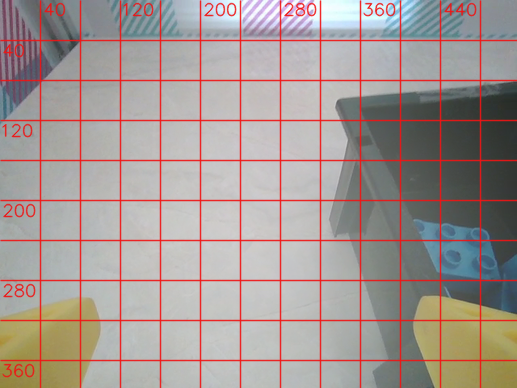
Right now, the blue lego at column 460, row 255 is 13.1cm from the gripper tips.
